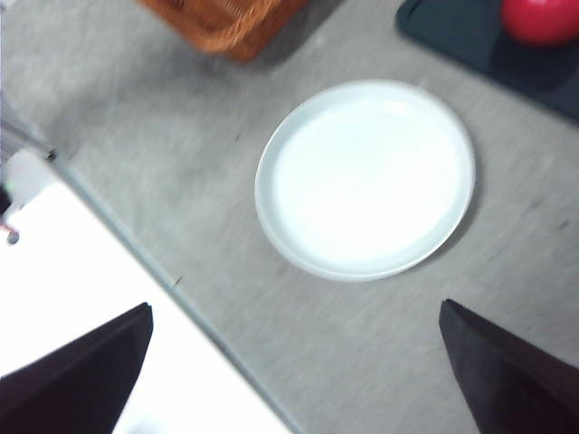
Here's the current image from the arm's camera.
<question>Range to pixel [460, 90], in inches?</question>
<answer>14.5 inches</answer>
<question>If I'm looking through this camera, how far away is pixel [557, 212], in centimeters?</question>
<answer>31.2 centimeters</answer>
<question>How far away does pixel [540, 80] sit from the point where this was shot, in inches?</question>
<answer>13.6 inches</answer>
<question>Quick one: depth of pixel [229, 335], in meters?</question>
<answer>0.356 meters</answer>
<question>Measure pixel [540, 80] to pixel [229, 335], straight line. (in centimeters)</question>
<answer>34.4 centimeters</answer>
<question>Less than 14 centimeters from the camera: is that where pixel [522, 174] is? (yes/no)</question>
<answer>no</answer>
